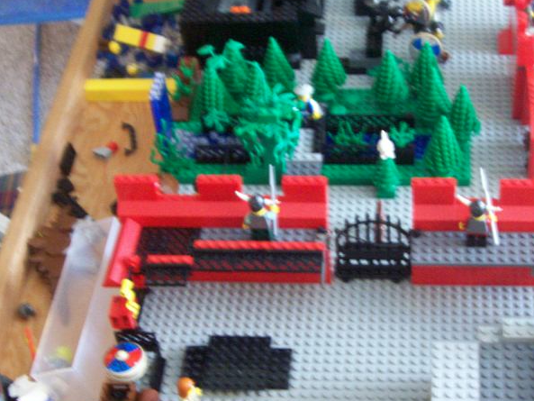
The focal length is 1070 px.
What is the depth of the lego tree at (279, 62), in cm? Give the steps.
Edge pixels: (266, 46), (293, 92)
Physical size ≈ 4.9 cm
Size in pixels = √((293 - 266)² + (92 - 46)²) = 53 px
Depth = focal length × physical size / size in pixels = 1070 × 4.9 / 53 = 98.9 cm
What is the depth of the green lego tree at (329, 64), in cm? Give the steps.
Edge pixels: (323, 40), (342, 88)
Physical size ≈ 4.7 cm
Size in pixels = √((342 - 323)² + (88 - 40)²) = 52 px
Depth = focal length × physical size / size in pixels = 1070 × 4.7 / 52 = 96.7 cm
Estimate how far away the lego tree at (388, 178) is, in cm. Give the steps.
Edge pixels: (386, 158), (386, 199)
Physical size ≈ 3.5 cm
Size in pixels = 199 - 158 = 41 px
Depth = focal length × physical size / size in pixels = 1070 × 3.5 / 41 = 91.3 cm
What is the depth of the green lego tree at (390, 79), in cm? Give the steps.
Edge pixels: (389, 51), (383, 114)
Physical size ≈ 5.7 cm
Size in pixels = √((389 - 383)² + (114 - 51)²) = 63 px
Depth = focal length × physical size / size in pixels = 1070 × 5.7 / 63 = 96.8 cm
